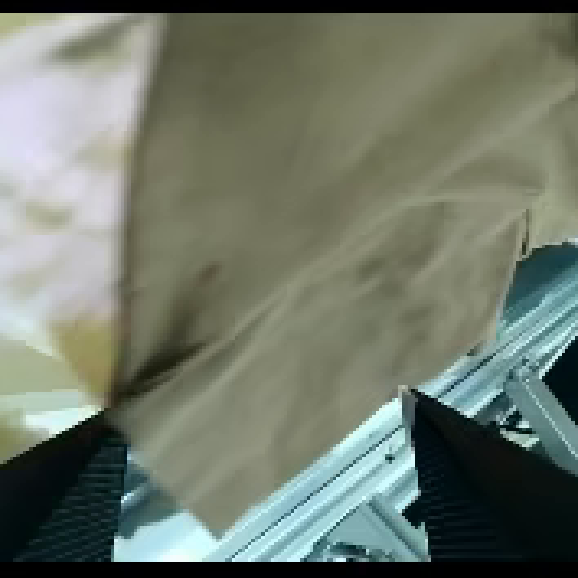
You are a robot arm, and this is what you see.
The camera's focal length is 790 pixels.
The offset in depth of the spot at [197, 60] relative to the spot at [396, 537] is -27.0 cm.
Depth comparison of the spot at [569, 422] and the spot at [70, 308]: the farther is the spot at [569, 422].
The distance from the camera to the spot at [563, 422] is 53.8 cm.
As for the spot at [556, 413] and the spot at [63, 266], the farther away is the spot at [556, 413].
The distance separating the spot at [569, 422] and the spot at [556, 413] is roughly 1.0 cm.
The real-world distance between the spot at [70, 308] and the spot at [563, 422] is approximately 43.1 cm.
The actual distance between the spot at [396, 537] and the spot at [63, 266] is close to 31.0 cm.
